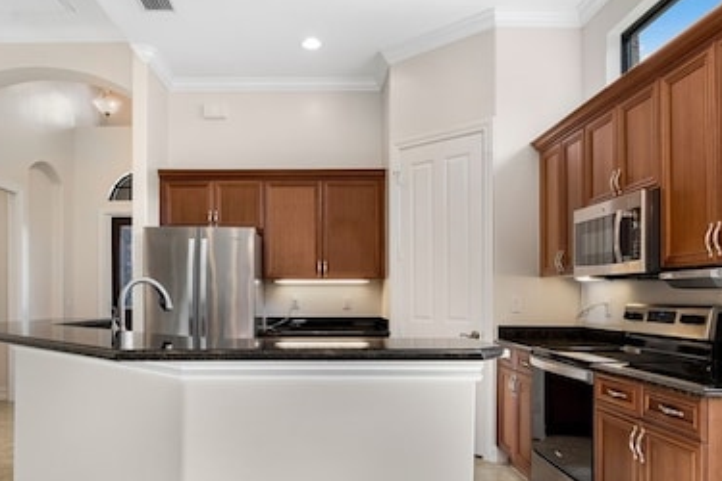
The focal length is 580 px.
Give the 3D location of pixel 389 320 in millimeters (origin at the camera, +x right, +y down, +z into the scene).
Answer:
(227, 678, 4856)

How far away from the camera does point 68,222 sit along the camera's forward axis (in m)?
6.68

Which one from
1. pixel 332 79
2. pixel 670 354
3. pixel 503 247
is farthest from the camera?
pixel 332 79

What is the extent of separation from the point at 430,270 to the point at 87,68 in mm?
3323

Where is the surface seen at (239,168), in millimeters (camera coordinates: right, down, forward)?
(-1132, -652, 5363)

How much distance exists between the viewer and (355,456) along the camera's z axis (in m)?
1.80

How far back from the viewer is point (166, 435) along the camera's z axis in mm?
1787

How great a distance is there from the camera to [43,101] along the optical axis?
624 cm

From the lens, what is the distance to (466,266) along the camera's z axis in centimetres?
434

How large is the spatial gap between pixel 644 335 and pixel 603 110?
127 cm

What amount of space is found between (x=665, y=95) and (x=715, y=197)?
0.61 meters

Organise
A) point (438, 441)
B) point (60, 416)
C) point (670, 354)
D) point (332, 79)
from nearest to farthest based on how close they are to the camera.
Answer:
point (438, 441) < point (60, 416) < point (670, 354) < point (332, 79)

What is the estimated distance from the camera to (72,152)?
676 centimetres

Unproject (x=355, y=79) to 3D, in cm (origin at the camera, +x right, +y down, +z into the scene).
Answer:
(-8, -146, 553)

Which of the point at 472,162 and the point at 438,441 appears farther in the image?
the point at 472,162

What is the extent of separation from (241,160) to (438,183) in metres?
1.94

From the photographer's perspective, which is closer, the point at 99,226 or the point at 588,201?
the point at 588,201

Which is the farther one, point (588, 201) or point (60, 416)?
point (588, 201)

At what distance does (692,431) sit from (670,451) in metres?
0.16

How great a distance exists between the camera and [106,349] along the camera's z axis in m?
1.74

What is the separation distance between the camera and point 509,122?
4.31 m

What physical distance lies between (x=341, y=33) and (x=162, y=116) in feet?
5.91

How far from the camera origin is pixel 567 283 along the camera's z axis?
13.9 ft
